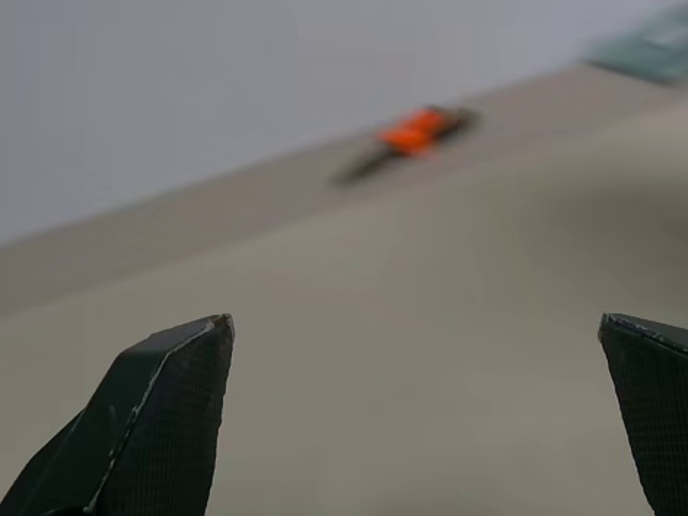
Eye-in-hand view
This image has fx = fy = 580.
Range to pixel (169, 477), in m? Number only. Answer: 0.071
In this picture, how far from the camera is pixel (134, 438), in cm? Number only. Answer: 6.4
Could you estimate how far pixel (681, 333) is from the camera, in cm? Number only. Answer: 8.2
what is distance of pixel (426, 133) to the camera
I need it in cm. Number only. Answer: 50.8
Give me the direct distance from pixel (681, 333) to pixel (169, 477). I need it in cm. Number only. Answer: 7.3
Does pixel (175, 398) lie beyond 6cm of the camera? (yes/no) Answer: Yes
